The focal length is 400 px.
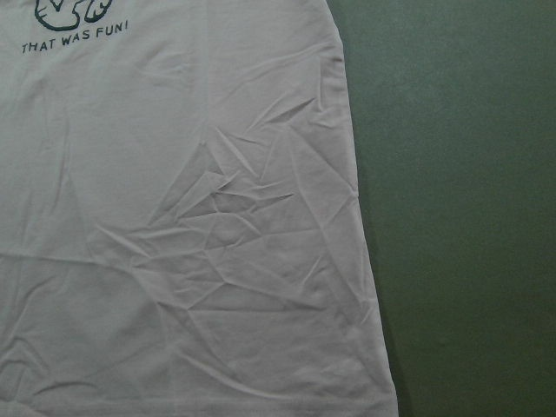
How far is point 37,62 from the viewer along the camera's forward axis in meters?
0.363

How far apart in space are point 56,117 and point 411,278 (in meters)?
0.311

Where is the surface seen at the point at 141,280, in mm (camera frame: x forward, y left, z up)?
(289, 99, -53)

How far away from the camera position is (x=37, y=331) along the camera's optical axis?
0.292 meters

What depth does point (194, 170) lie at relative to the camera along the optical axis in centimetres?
30.4

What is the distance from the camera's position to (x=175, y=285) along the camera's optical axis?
284mm

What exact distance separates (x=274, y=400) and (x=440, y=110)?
0.731 ft

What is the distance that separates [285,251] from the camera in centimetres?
27.4

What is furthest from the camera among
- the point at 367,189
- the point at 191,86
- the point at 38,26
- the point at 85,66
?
the point at 38,26

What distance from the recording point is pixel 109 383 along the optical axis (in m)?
0.273

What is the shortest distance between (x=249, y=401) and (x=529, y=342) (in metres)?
0.171

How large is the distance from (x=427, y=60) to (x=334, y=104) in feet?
0.245

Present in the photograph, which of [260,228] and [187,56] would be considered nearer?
[260,228]

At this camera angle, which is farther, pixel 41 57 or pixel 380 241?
pixel 41 57

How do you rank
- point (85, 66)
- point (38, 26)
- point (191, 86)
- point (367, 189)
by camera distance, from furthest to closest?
point (38, 26) → point (85, 66) → point (191, 86) → point (367, 189)

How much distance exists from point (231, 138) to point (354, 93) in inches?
3.85

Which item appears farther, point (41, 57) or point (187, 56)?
point (41, 57)

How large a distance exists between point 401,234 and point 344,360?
88 mm

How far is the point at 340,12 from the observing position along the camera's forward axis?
31.8 centimetres

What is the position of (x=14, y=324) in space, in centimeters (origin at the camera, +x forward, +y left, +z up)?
(29.6, 19.6, -8.7)

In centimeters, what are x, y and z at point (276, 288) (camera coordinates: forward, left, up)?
(26.9, 0.2, -5.5)

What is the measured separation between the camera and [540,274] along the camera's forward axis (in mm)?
242

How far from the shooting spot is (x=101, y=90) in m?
0.341
